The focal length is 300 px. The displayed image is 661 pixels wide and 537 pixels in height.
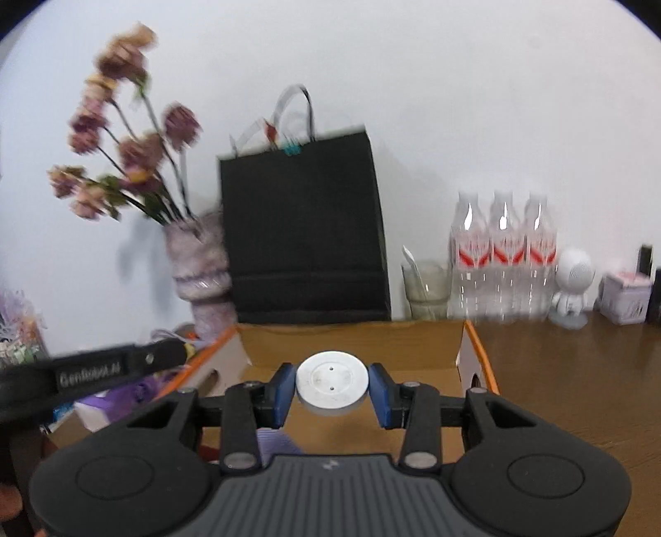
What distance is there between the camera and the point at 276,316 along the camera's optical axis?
50.6 centimetres

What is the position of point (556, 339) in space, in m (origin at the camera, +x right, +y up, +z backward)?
(0.369, -0.067, -0.401)

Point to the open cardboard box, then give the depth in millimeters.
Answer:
(351,335), 406 millimeters

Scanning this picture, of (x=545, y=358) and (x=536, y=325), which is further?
(x=536, y=325)

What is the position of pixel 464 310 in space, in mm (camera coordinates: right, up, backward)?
(232, -21, -496)

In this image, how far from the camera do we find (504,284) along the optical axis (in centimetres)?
46.1

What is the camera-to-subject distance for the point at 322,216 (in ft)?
1.42

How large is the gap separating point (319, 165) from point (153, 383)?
389 mm

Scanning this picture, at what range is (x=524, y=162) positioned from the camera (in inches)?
16.35

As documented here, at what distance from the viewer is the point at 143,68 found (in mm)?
264

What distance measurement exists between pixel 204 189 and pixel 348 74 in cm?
36.9

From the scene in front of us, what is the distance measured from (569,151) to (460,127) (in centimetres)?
21.7

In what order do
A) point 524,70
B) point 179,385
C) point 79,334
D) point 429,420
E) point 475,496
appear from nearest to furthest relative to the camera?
point 475,496, point 429,420, point 179,385, point 524,70, point 79,334

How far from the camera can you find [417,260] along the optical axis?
53.3cm

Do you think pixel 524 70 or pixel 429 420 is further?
pixel 524 70

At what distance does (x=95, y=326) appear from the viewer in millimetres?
876

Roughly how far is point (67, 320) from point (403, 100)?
1.40m

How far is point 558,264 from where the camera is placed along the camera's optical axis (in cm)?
42.2
